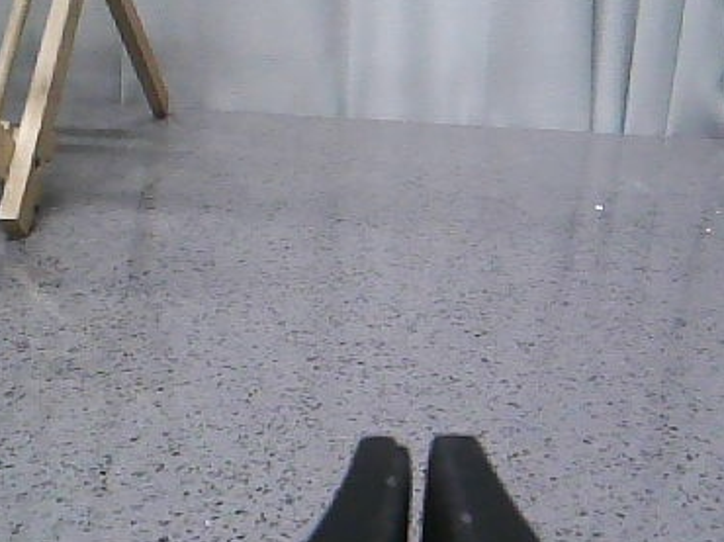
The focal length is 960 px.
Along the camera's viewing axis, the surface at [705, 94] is 28.9 inches out.
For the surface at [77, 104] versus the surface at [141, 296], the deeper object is the surface at [77, 104].
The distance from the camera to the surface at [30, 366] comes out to 14.6 inches.
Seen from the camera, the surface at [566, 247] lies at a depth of 19.9 inches.
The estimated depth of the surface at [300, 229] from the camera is 20.6 inches.
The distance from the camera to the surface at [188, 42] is 30.3 inches.
